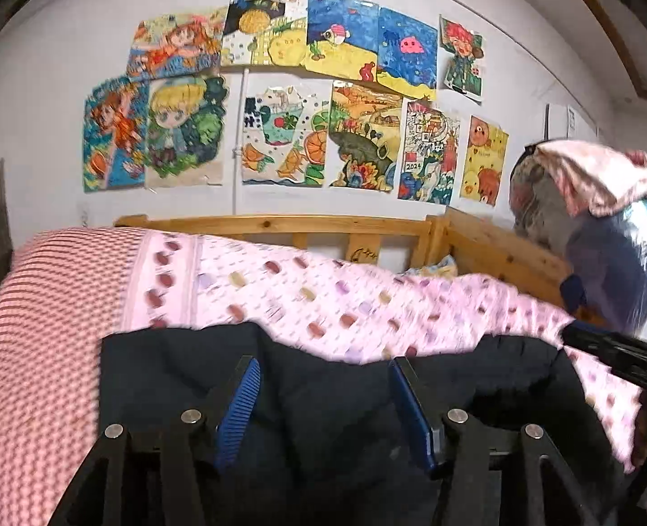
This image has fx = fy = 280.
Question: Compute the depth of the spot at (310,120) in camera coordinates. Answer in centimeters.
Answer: 75.5 cm

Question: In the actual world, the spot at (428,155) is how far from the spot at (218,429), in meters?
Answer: 1.017 m

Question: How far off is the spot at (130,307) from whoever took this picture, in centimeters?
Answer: 20.4 cm

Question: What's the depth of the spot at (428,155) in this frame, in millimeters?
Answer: 894 mm

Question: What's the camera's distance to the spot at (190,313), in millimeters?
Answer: 234 mm

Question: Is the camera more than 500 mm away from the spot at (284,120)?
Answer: Yes

